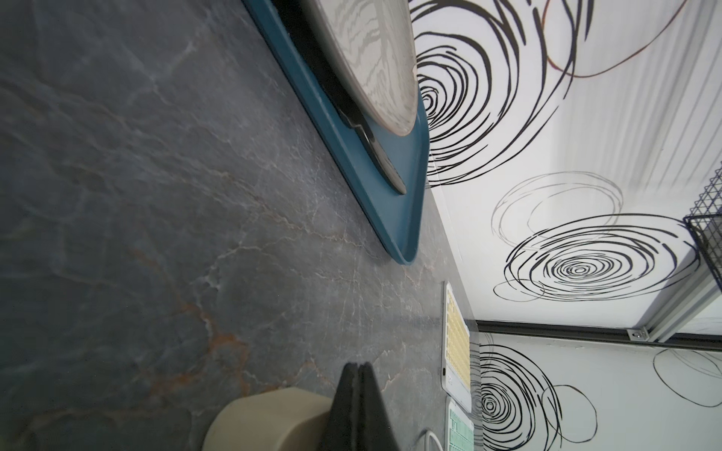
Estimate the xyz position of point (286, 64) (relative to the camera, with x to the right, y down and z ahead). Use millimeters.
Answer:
(-33, -71, 116)

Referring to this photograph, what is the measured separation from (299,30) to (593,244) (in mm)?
614

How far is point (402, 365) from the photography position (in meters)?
0.224

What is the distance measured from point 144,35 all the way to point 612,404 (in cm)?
101.7

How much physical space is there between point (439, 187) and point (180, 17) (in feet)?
1.374

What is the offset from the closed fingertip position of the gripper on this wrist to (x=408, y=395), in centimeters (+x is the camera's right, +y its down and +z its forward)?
(4.5, 9.3, 13.6)

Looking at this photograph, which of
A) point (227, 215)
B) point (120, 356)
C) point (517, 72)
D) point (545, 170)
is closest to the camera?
point (120, 356)

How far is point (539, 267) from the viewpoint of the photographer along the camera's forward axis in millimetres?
572

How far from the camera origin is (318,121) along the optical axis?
5.18 inches

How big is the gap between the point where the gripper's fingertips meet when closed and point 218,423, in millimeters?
48

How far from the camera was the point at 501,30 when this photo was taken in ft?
0.896

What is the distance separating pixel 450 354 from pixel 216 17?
16.69 inches

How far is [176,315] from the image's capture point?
74 mm

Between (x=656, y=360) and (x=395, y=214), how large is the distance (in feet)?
2.951

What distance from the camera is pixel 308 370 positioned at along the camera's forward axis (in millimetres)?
120

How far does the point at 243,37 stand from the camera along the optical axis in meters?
0.105

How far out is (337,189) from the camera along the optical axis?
15.7 centimetres

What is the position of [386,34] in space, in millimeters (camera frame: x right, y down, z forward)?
(24, -156, 215)

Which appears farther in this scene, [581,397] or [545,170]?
[581,397]

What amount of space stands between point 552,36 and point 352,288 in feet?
1.079

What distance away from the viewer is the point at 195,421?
0.250 ft

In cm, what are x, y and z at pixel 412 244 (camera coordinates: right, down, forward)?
(5.2, 1.4, 24.6)

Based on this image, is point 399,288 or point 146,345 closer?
point 146,345

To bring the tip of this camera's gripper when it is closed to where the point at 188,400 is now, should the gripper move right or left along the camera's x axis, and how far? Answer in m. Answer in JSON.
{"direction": "left", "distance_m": 0.051}

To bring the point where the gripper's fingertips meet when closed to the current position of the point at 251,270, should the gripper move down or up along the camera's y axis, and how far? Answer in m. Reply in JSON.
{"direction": "up", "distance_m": 0.035}

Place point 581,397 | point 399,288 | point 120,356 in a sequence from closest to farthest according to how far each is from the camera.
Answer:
point 120,356 < point 399,288 < point 581,397

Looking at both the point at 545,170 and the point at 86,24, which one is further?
the point at 545,170
